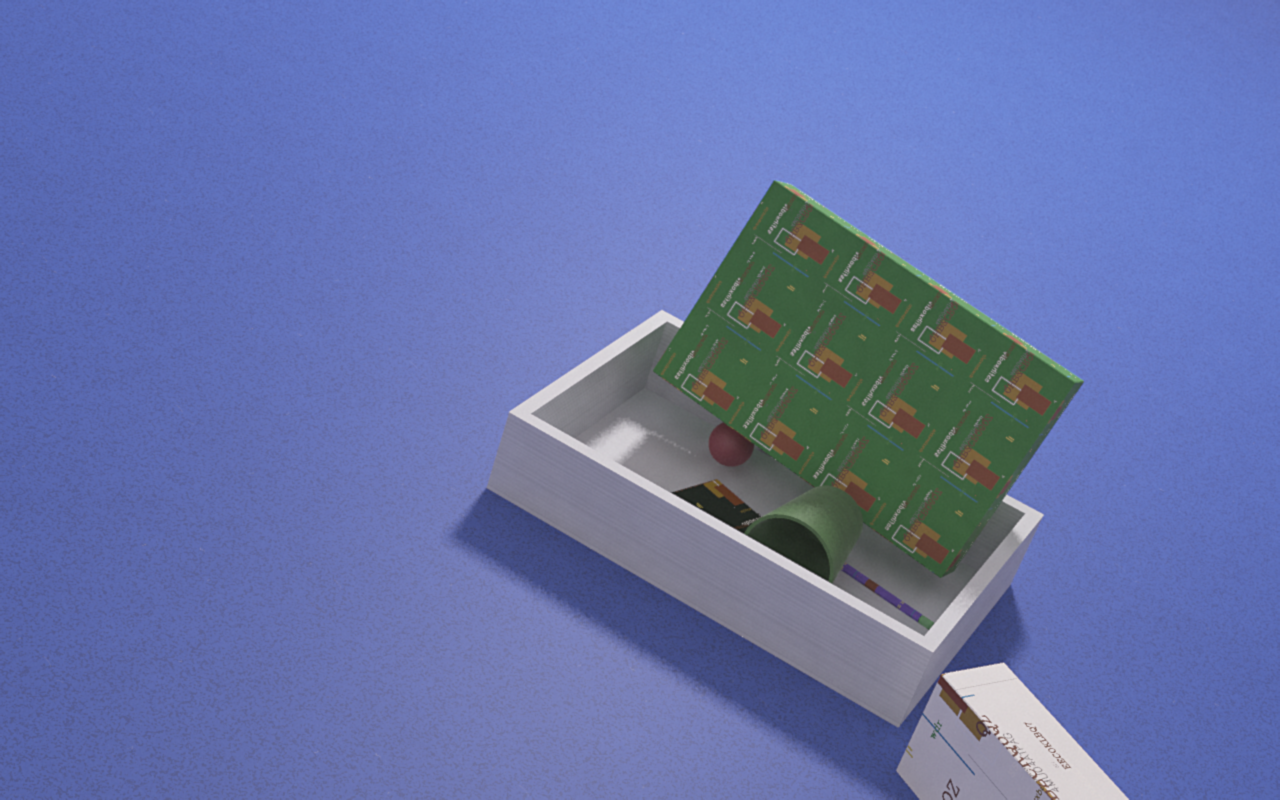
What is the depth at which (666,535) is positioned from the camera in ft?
5.256

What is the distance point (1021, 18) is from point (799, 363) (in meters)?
1.519

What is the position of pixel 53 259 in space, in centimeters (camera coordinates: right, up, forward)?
(-50.1, 12.0, 177.3)

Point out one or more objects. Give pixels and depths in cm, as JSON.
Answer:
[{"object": "box", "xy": [866, 377], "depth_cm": 170.4}, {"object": "pencil", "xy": [887, 596], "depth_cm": 168.8}]

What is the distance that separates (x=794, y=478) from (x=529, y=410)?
0.284 metres

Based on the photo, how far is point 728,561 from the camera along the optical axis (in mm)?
1582

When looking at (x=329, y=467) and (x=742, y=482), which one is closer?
(x=329, y=467)

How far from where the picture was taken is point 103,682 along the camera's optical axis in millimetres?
1361

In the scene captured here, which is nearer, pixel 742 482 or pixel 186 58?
pixel 742 482

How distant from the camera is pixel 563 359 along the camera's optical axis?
1.875 metres

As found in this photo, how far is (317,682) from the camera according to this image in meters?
1.420

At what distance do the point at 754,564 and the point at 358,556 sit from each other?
0.298 metres

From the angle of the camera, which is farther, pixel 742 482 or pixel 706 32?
pixel 706 32

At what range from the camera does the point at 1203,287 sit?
2426 millimetres

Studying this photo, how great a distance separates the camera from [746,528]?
1.672m

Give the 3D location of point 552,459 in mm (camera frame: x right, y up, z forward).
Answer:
(-69, -47, 1629)

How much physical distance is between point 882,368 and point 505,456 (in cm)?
31.8

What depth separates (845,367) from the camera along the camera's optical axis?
5.611 ft
